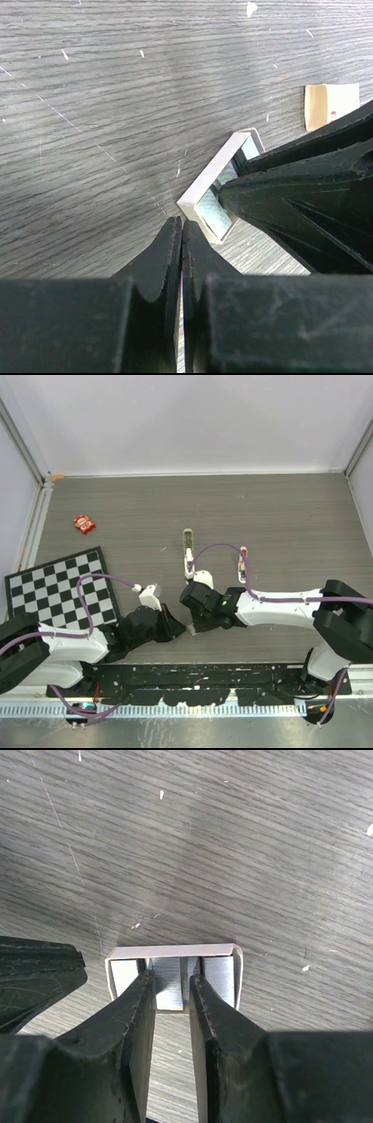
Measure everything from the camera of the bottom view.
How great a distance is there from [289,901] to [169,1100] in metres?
0.132

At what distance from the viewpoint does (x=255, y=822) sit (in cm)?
12.9

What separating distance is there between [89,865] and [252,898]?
71 millimetres

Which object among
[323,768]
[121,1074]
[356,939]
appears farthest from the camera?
[356,939]

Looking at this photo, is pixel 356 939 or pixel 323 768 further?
pixel 356 939

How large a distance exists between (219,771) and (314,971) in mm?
92

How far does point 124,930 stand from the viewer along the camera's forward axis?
154mm

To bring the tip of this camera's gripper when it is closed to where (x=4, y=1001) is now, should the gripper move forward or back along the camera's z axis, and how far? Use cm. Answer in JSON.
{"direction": "back", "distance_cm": 2.6}

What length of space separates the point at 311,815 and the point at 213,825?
0.036 m

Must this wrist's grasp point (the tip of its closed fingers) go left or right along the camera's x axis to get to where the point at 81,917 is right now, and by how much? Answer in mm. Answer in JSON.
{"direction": "left", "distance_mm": 41}

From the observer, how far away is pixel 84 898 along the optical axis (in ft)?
0.493

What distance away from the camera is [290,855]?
13.2 cm

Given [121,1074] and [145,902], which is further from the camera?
[145,902]

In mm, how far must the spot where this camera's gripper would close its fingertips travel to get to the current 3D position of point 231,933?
34

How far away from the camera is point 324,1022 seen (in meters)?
0.159

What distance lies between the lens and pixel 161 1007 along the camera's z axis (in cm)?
15.9

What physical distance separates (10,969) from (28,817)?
6.6cm

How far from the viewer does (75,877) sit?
147mm

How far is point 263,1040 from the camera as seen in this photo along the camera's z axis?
3.6 centimetres

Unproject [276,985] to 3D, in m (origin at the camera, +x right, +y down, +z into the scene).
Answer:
(0.041, 0.022, 0.154)

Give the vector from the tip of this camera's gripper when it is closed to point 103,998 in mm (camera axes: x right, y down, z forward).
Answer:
(-36, 12, 21)

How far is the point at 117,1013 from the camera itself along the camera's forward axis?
95 mm

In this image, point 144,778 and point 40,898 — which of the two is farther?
point 40,898

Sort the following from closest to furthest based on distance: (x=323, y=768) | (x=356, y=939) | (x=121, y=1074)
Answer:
(x=121, y=1074)
(x=323, y=768)
(x=356, y=939)

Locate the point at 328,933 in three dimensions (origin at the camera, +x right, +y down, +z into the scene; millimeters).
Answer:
(59, -1, 142)

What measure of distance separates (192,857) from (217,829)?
14 mm

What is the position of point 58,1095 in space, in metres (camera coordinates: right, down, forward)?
(-0.016, 0.020, 0.041)
